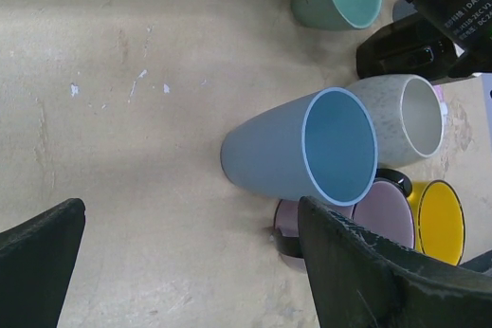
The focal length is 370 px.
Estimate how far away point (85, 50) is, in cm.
26.0
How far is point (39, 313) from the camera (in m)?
0.11
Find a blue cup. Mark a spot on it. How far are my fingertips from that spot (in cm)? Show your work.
Where the fingertips would meet: pixel (190, 205), depth ≈ 14.8 cm
Blue cup: pixel (312, 145), depth ≈ 30.3 cm
Ahead = object depth - fingertip depth = 30.3 - 14.8 = 15.5 cm
Right of the fingertips ≈ 9.2 cm
Down from the fingertips ≈ -2.3 cm
Distance = √(ahead² + right² + down²) = √(15.5² + 9.2² + (-2.3)²) = 18.2 cm
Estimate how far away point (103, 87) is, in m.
0.27
